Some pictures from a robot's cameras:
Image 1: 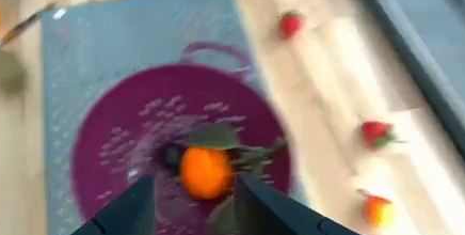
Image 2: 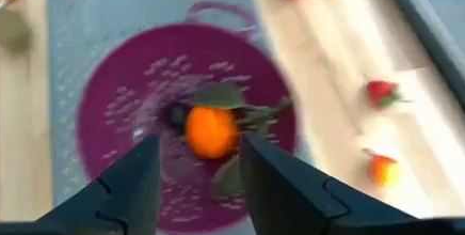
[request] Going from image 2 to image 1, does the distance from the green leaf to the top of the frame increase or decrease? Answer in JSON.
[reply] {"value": "increase"}
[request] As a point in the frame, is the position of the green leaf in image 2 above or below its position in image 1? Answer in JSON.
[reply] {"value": "above"}
